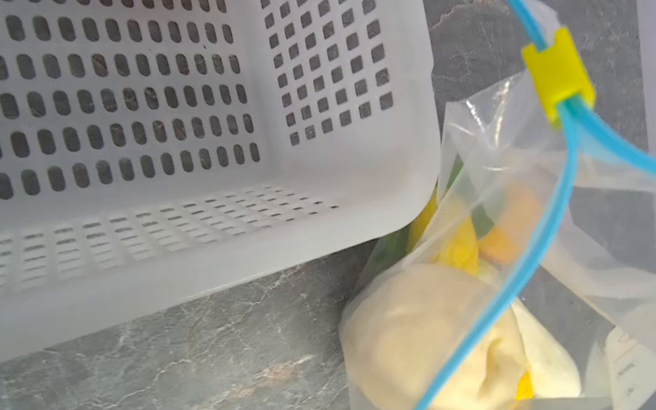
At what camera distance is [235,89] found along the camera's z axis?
25.7 cm

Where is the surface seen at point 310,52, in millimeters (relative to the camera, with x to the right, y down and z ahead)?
(-7, -74, 234)

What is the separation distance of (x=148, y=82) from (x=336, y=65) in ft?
0.32

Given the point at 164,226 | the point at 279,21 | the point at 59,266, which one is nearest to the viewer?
the point at 59,266

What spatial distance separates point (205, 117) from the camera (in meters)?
0.25

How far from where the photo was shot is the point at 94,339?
218 mm

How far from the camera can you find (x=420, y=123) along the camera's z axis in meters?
0.19

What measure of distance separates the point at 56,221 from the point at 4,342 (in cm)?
10.3

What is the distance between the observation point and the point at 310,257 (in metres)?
0.16

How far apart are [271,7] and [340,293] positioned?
164 millimetres

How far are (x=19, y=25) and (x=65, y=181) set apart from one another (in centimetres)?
6.6

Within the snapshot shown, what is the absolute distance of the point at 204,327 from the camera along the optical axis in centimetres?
24.2

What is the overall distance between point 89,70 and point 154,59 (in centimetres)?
3.0

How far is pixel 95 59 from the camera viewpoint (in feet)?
0.74

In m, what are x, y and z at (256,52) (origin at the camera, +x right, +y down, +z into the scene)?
(-0.039, -0.081, 0.263)

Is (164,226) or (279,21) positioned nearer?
(164,226)

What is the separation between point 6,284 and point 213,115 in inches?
5.20

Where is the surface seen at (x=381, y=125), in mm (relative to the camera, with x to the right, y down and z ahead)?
(27, -35, 207)

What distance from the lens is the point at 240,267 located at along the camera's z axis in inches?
5.84

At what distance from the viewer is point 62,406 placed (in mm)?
209

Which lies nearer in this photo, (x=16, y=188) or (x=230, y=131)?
(x=16, y=188)

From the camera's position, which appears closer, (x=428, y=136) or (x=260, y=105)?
(x=428, y=136)

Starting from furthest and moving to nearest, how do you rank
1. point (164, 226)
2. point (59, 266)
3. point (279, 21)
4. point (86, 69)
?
point (279, 21) > point (86, 69) > point (164, 226) > point (59, 266)
